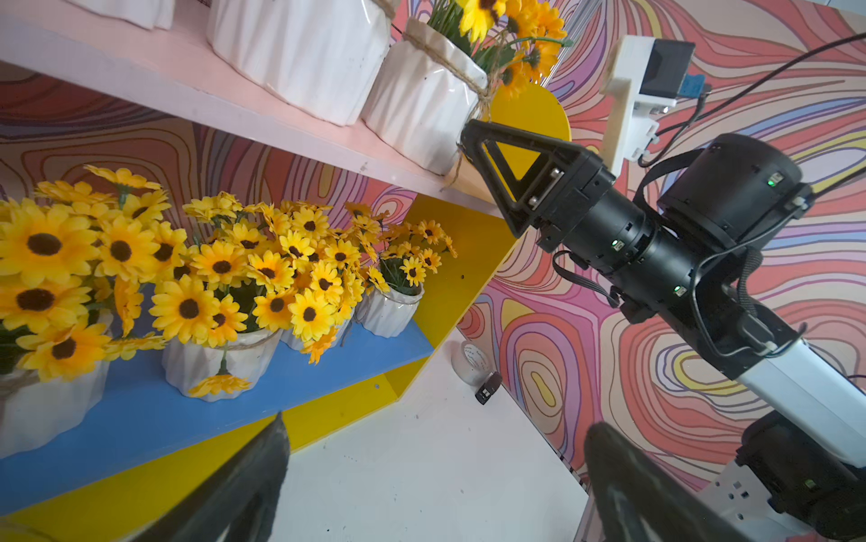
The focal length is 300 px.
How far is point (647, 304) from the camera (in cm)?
25.6
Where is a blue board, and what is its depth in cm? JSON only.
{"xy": [142, 422], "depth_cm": 24.3}
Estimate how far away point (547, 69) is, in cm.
24.3
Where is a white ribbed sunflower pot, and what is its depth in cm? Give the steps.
Pixel: (308, 48)
Edge pixels: (228, 62), (381, 62)
Apparent size = 381 - 228 = 153 px
Physical size ≈ 8.2 cm
Distance = focal length · physical size / apparent size = 300 · 8.2 / 153 = 16.1 cm
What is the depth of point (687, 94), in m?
0.205
